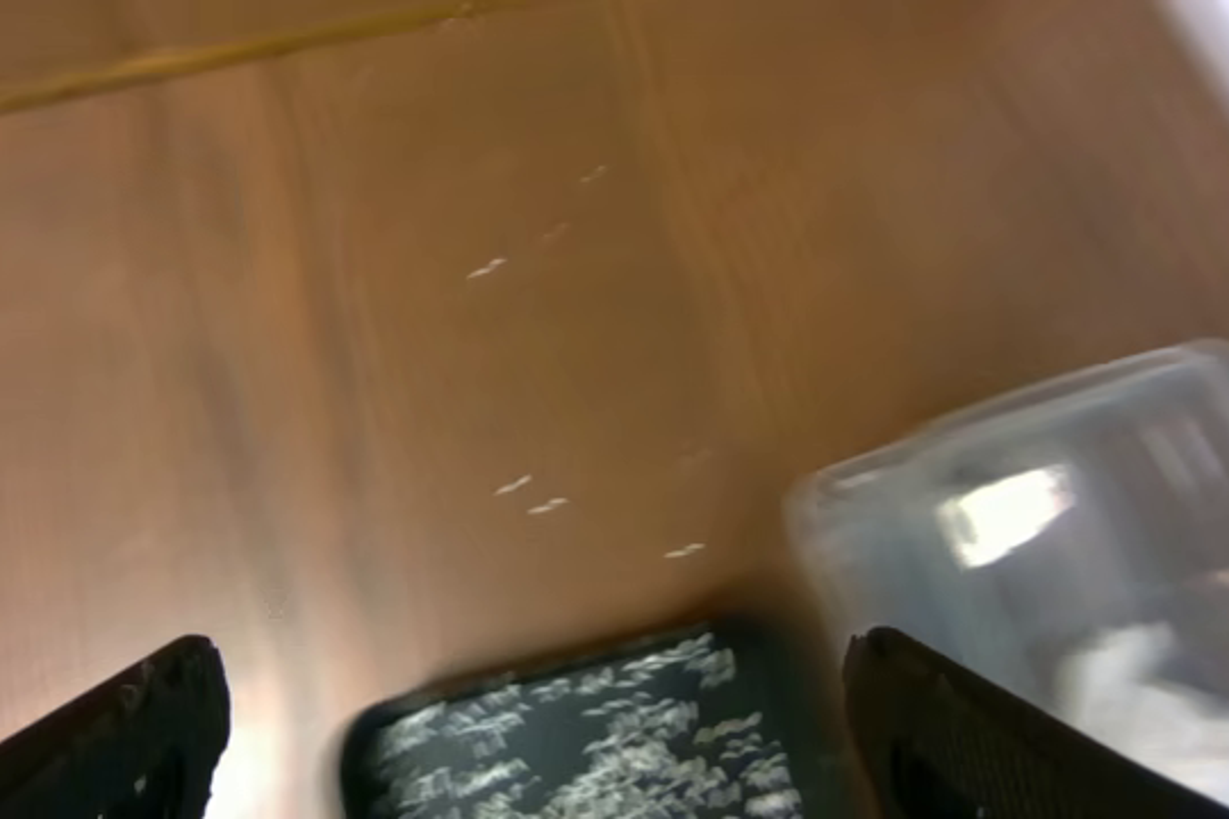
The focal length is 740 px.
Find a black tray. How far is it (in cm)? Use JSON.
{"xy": [665, 726], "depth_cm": 32.1}
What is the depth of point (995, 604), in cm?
34.0
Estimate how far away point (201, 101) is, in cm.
41.3
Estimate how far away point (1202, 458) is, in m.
0.316
